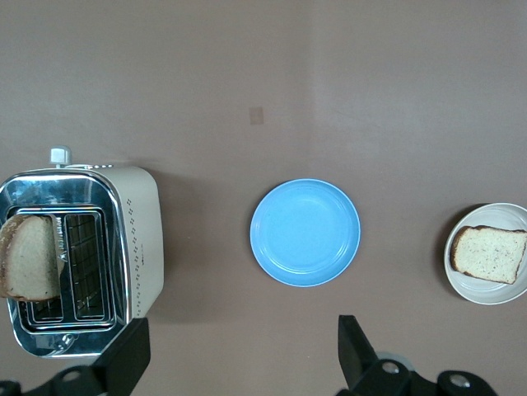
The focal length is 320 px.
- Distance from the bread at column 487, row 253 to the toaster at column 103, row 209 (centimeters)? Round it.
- 66 centimetres.
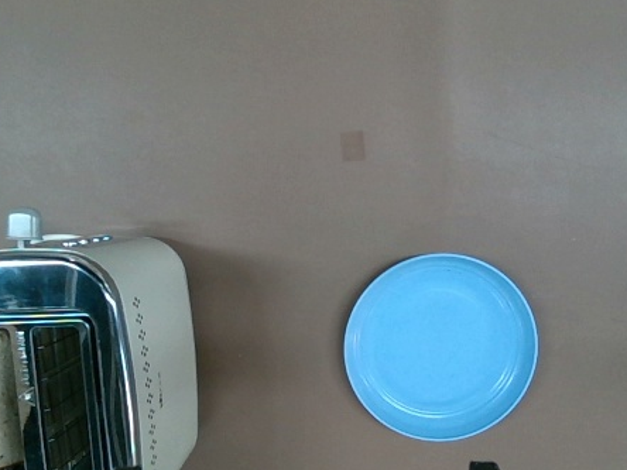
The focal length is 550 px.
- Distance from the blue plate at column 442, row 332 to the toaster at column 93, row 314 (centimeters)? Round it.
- 34 centimetres.
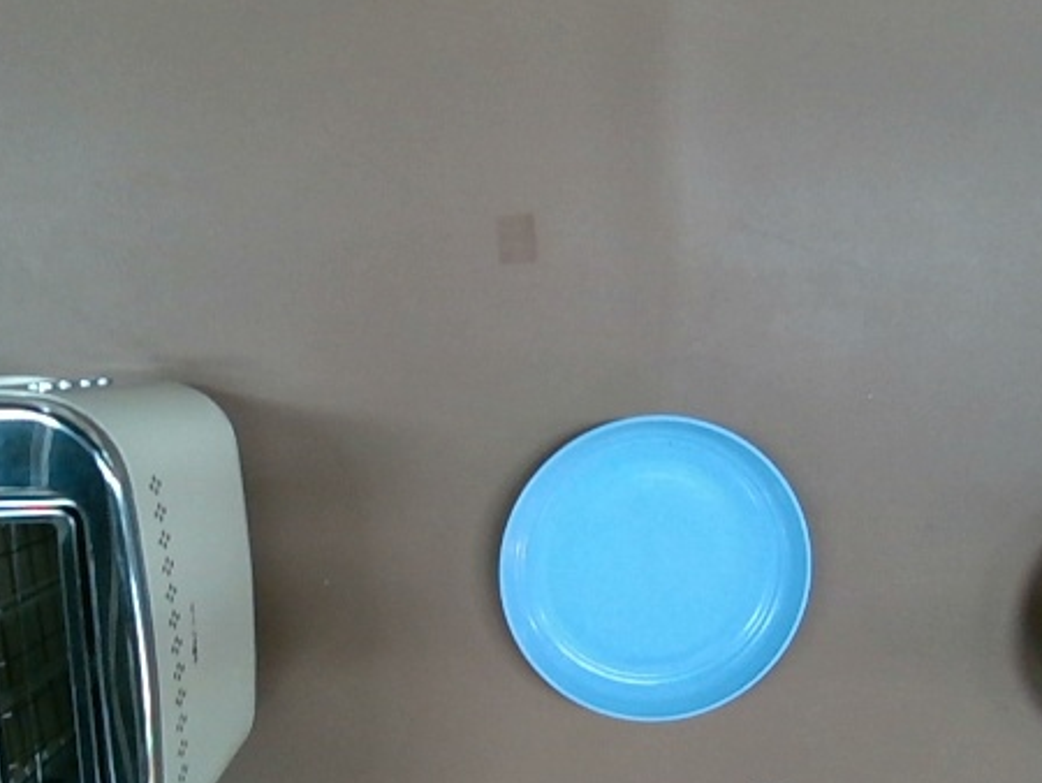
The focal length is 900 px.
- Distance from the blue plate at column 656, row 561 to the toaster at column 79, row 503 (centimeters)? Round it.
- 34 centimetres.
